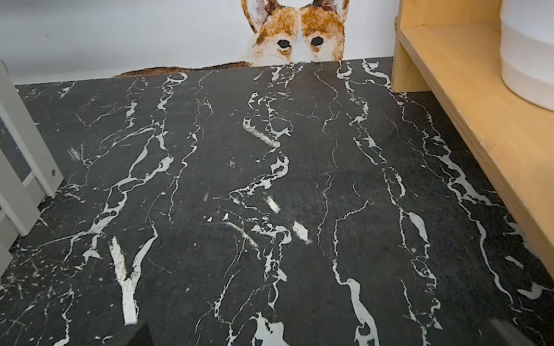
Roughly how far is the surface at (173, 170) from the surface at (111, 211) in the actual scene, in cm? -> 5.7 centimeters.
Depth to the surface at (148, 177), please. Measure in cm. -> 32.5 centimeters.
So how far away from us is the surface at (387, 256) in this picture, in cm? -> 23.8 centimeters.
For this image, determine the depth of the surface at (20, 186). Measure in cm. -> 28.6 centimeters.
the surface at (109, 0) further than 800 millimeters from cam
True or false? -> False.
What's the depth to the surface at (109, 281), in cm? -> 25.1 centimeters.
